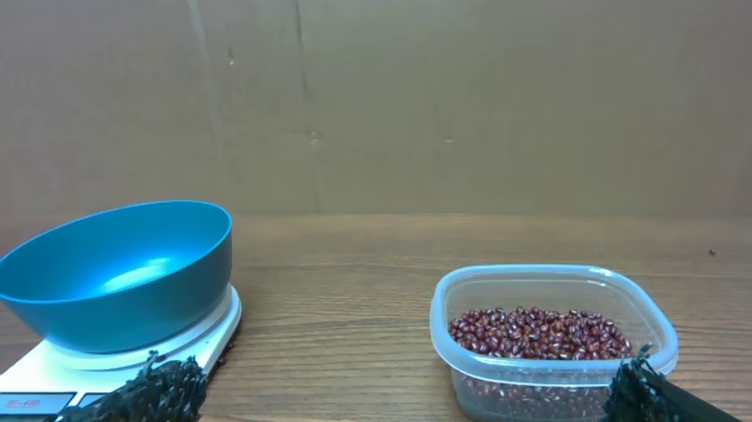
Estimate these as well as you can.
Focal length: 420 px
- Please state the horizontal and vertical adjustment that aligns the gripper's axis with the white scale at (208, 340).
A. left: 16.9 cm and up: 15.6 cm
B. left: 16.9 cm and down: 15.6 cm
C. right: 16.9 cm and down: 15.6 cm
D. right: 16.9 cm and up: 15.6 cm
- B. left: 16.9 cm and down: 15.6 cm
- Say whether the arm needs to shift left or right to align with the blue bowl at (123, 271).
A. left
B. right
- A. left
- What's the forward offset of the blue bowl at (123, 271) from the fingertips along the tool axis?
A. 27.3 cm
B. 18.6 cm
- A. 27.3 cm
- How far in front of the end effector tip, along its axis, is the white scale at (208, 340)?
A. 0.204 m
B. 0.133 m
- A. 0.204 m
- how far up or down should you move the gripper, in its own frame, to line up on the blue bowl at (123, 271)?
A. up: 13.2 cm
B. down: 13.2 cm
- B. down: 13.2 cm
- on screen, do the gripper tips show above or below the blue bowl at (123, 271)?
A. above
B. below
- B. below
